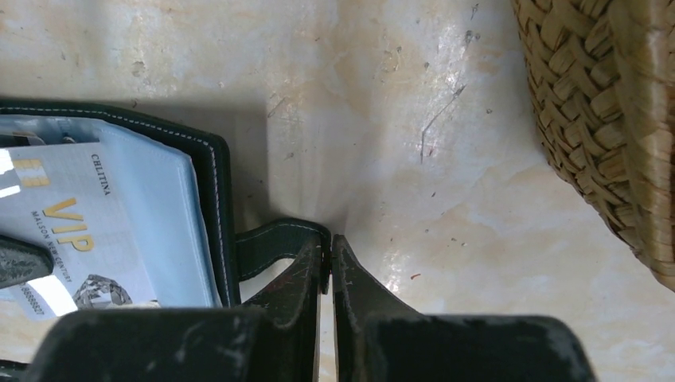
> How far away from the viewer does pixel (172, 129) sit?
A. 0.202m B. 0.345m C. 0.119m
C
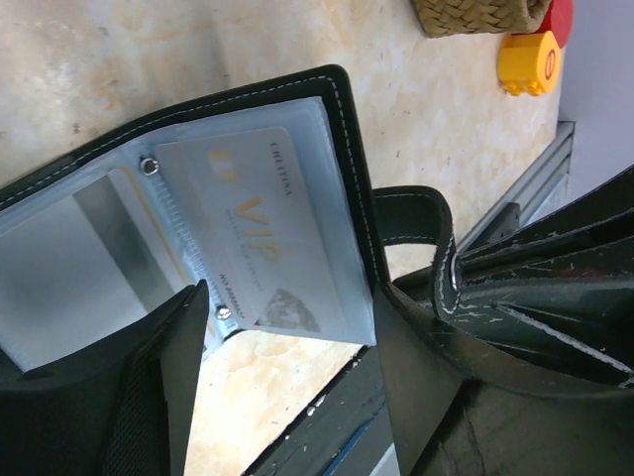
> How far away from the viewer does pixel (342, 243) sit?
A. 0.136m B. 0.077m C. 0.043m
A
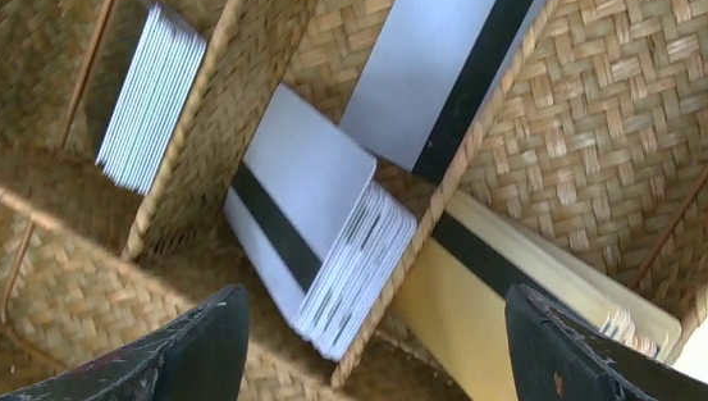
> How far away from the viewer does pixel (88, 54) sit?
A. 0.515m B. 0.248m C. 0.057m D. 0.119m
B
